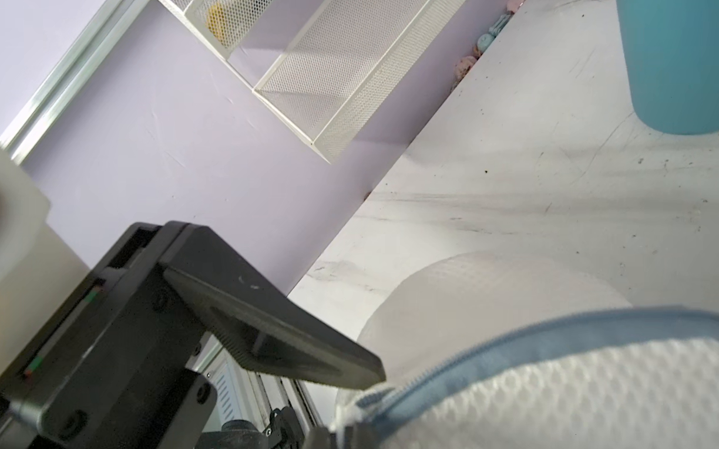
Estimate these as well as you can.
Q: Find how much deeper the surface at (x=237, y=144) is than the surface at (x=196, y=277) in this image. Answer in cm. Spell it out.
A: Forty-two centimetres.
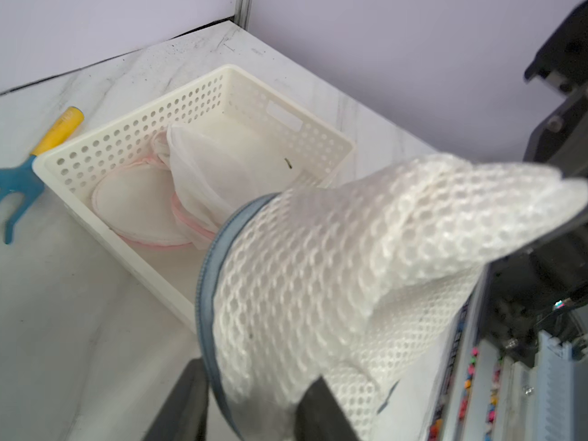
Q: Find how much deeper the surface at (x=127, y=16) is than the surface at (x=216, y=333) in this image. Answer in cm. Spell it out.
A: Forty-four centimetres.
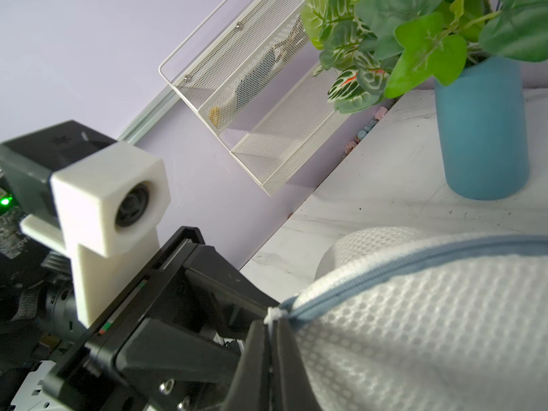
Q: Find how much deeper the surface at (x=164, y=149) is than the surface at (x=181, y=272) in this image. Answer in cm. Spell it out.
A: Thirty-six centimetres.
